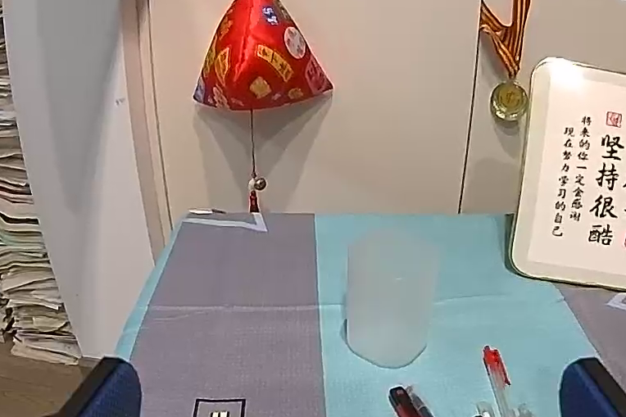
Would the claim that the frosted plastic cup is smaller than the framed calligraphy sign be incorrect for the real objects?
No.
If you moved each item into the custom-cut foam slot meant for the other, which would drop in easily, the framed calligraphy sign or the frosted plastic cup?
The frosted plastic cup.
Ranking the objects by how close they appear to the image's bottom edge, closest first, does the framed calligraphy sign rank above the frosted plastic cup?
No.
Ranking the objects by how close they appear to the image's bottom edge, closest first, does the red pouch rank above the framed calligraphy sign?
No.
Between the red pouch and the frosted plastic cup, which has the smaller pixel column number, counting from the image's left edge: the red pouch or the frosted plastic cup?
The red pouch.
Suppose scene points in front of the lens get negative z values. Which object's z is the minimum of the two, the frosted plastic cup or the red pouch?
The red pouch.
